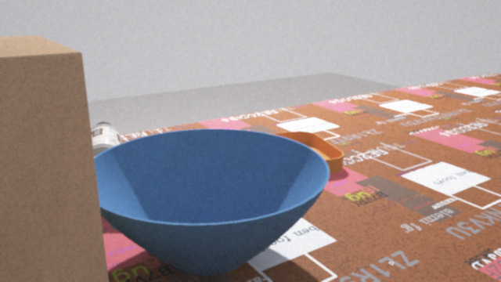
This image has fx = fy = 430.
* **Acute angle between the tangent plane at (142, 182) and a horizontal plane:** 52°
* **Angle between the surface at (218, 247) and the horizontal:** 55°
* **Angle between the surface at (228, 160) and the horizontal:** 54°
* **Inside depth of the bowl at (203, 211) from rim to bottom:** 3.4in
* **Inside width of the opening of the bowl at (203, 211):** 8.3in
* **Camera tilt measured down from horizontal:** 19°
